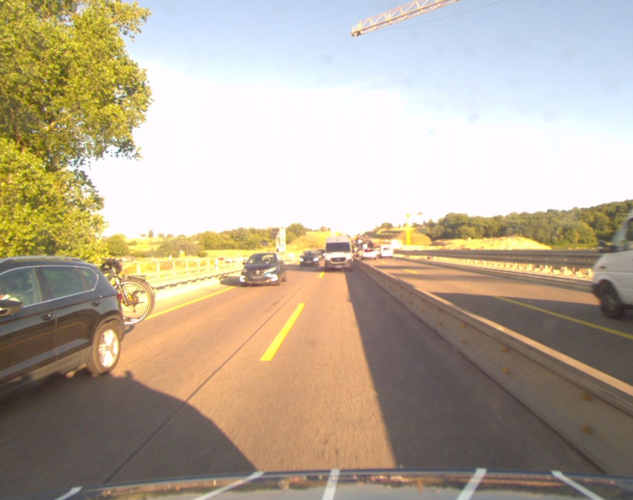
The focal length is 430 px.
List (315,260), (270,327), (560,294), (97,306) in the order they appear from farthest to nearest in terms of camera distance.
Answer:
1. (315,260)
2. (560,294)
3. (270,327)
4. (97,306)

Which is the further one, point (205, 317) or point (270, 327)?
point (205, 317)

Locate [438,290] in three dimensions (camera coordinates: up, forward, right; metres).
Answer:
(-1.46, 15.29, 4.44)

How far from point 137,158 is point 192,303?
28.7 m

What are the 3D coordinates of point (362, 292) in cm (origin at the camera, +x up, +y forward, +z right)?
(-155, 1578, 175)

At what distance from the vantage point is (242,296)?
53.9ft

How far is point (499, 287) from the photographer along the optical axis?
15.6m

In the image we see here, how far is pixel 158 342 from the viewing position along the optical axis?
27.7 feet

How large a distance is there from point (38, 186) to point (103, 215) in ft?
41.3

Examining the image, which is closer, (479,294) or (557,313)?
(557,313)

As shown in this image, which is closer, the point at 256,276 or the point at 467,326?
the point at 467,326

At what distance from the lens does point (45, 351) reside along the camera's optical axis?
4.64 meters

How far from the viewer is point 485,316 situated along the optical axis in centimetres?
959

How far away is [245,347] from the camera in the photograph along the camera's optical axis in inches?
306

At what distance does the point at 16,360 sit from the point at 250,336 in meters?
4.90

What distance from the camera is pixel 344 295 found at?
15.1 metres

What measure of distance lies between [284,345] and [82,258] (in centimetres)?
2101

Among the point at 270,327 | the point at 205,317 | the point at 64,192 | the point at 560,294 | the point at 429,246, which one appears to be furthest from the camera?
the point at 429,246

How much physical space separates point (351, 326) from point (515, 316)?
377cm

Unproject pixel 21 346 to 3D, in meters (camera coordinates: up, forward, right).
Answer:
(-0.95, 4.38, -2.89)

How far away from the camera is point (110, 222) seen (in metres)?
35.1

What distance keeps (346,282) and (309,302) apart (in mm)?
6897

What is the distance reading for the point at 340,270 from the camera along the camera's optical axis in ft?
99.6
